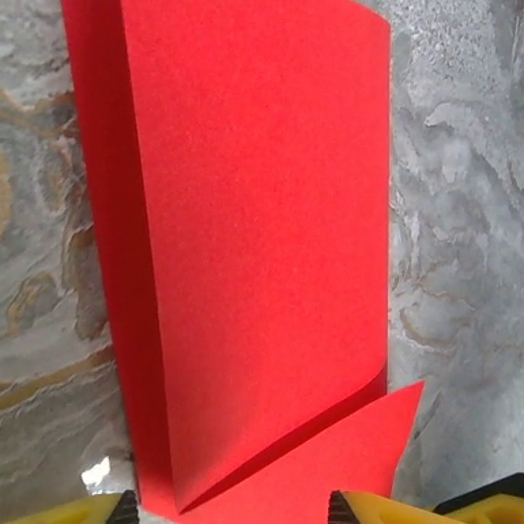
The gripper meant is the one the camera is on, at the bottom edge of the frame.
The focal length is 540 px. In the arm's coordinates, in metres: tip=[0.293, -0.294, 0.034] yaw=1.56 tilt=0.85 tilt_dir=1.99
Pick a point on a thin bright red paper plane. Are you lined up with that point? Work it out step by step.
Thin bright red paper plane: pixel (233, 109)
Spot straight below the gripper: (164, 488)
Error right in the picture ~ 0.016 m
Error up in the picture ~ 0.075 m
Picture right, in the arm's axes = (cos(yaw), sin(yaw)) = (cos(1.56), sin(1.56)) = (0.011, 1.000)
Picture up, in the arm's axes = (-sin(yaw), cos(yaw)) = (-1.000, 0.011)
Move = error right * picture right + error up * picture up = 0.016 * (0.011, 1.000) + 0.075 * (-1.000, 0.011) = (-0.075, 0.017) m
Target = tip + move = (0.293, -0.294) + (-0.075, 0.017) = (0.218, -0.277) m
Distance to move = sqrt((-0.075)**2 + 0.017**2) = 0.077 m
Lined up (within 0.02 m)? 0.077 >= 0.02, so no
